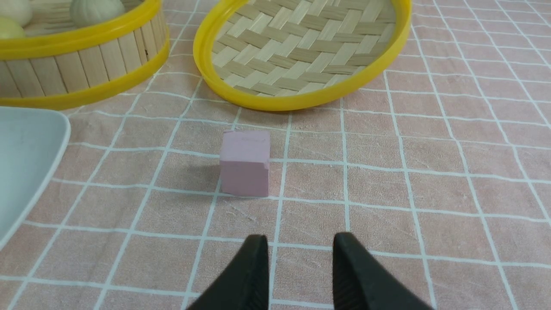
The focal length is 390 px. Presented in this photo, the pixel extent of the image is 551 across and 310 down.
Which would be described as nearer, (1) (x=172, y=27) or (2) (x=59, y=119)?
(2) (x=59, y=119)

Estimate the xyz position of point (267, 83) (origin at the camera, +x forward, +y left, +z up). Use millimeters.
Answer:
(382, 17, 77)

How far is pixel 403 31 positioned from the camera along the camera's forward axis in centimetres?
35.1

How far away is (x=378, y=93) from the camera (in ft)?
1.29

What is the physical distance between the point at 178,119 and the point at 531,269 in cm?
29.0

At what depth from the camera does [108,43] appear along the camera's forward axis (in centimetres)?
34.6

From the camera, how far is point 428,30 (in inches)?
19.80

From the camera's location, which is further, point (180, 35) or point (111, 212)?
point (180, 35)

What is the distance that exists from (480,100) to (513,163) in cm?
9.2

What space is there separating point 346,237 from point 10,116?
32.6 centimetres

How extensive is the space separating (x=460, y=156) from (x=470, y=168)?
15mm

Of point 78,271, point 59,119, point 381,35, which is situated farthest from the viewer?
point 381,35

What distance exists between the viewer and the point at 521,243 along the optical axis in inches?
10.30

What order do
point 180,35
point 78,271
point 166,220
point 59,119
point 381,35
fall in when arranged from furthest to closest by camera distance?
point 180,35, point 381,35, point 59,119, point 166,220, point 78,271

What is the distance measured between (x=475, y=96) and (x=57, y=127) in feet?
1.25

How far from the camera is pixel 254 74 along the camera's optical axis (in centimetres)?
39.5

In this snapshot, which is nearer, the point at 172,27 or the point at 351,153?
the point at 351,153

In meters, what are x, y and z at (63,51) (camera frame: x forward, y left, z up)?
(0.326, 0.183, 0.092)

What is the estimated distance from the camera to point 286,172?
1.001ft

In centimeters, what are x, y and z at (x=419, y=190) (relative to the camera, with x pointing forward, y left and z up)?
(29.4, -10.1, -2.2)

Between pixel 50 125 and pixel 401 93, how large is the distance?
0.32 m

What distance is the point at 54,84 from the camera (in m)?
0.34

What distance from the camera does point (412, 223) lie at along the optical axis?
0.27 metres
